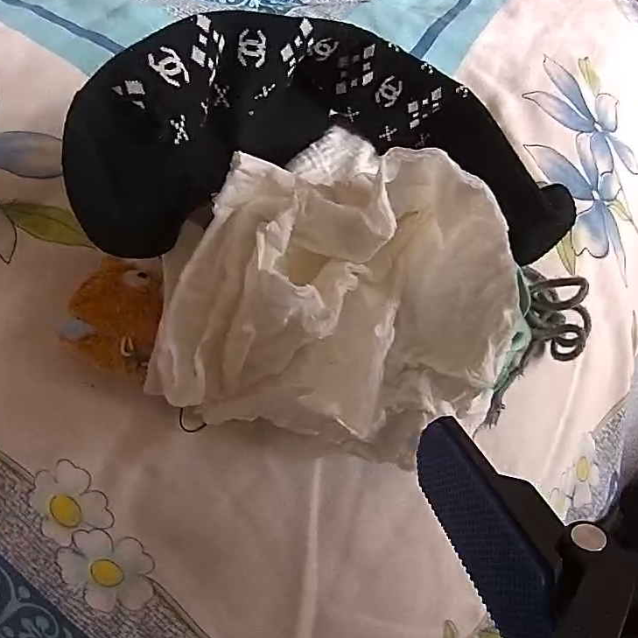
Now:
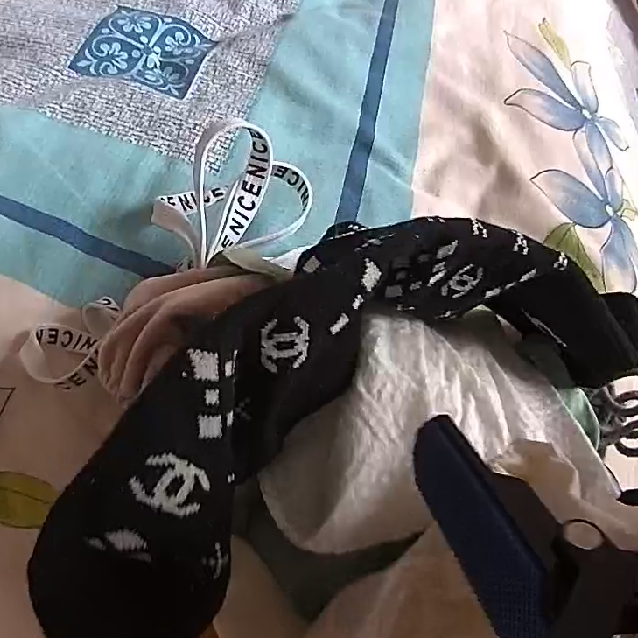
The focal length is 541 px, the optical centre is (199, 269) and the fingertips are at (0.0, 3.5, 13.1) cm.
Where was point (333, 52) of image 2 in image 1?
[390, 29]
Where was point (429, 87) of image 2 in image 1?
[460, 70]
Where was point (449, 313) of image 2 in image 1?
[388, 132]
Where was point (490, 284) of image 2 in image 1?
[409, 97]
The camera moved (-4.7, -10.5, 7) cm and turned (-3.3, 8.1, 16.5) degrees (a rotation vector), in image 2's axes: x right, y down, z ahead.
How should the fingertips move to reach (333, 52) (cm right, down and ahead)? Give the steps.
Match in image 1: (390, 29)
Lens distortion: too large to triangulate
Estimated depth ≈ 30.7 cm
Right of the camera ≈ 8.2 cm
Down from the camera ≈ -13.3 cm
Offset = (right, down, depth) − fingertips = (8.2, -13.3, 30.7) − (0.0, 3.5, 13.1) = (8.2, -16.8, 17.6) cm
Between the fingers? no
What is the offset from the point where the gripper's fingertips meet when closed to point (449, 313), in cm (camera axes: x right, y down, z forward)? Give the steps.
Match in image 1: (388, 132)
Lens distortion: too large to triangulate
Estimated depth ≈ 16.3 cm
Right of the camera ≈ 8.2 cm
Down from the camera ≈ 1.4 cm
Offset = (right, down, depth) − fingertips = (8.2, 1.4, 16.3) − (0.0, 3.5, 13.1) = (8.2, -2.1, 3.2) cm
Between the fingers? no
